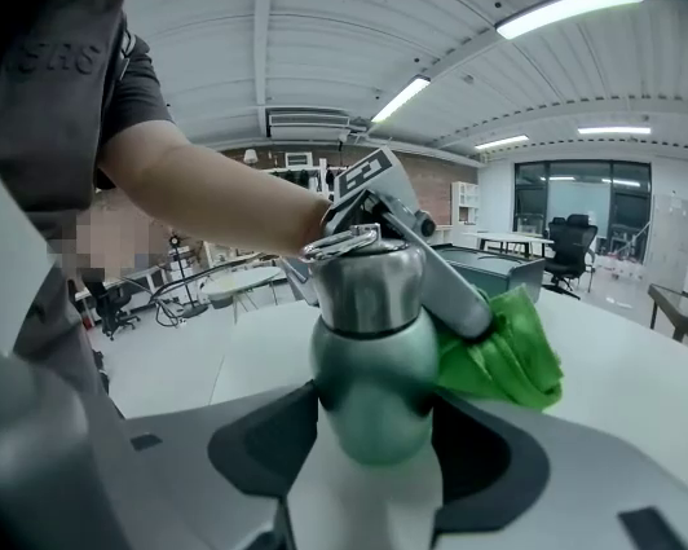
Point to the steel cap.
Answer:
[367,286]

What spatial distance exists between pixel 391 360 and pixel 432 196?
17.382 feet

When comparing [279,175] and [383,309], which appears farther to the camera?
[279,175]

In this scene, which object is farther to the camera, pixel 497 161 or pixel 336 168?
pixel 497 161

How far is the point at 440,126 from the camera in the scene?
10.803 feet

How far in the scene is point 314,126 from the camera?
295.0cm

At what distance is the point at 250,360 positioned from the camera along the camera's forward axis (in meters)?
0.233

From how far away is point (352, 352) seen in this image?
0.069m

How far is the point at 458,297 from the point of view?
91 millimetres

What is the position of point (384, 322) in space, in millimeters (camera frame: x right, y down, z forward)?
(15, 18, 69)

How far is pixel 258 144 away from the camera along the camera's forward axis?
127.61 inches

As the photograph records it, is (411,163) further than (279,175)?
Yes

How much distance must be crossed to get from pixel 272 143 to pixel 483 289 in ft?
13.863

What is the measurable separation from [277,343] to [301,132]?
395.8 centimetres

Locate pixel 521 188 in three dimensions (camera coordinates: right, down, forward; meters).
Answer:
(4.700, -2.522, 3.801)

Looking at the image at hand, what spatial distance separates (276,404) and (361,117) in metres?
4.285

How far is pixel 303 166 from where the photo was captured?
3.113 m

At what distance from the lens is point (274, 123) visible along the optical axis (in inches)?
107.02
